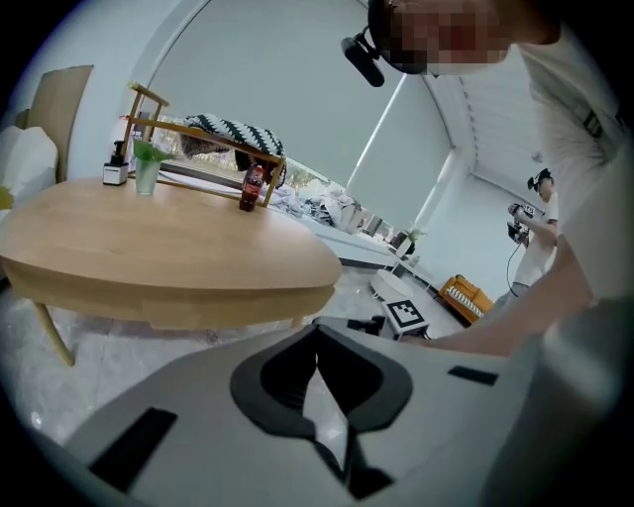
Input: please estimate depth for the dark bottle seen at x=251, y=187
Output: 17.9 inches
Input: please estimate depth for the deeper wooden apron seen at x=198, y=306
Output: 7.2 inches
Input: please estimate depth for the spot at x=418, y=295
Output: 79.1 inches
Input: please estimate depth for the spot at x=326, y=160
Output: 43.6 inches
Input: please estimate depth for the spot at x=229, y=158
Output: 36.0 inches
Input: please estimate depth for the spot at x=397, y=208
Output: 73.0 inches
